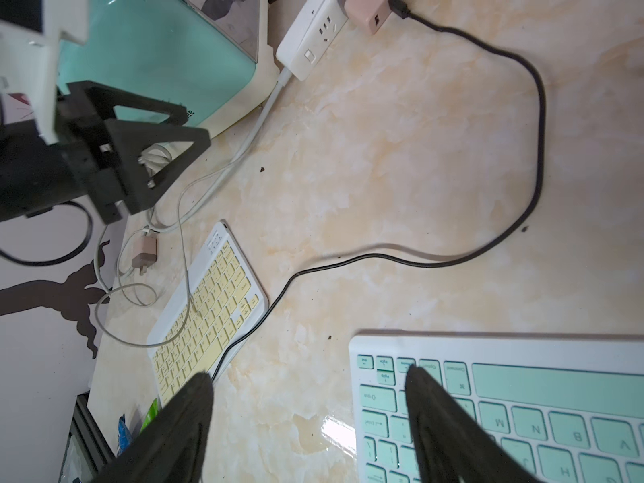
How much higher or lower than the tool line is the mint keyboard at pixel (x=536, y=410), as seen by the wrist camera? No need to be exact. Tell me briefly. Roughly 0.07m down.
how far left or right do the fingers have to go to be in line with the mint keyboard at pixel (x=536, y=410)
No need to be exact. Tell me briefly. Best guess: 0.14m to the right.
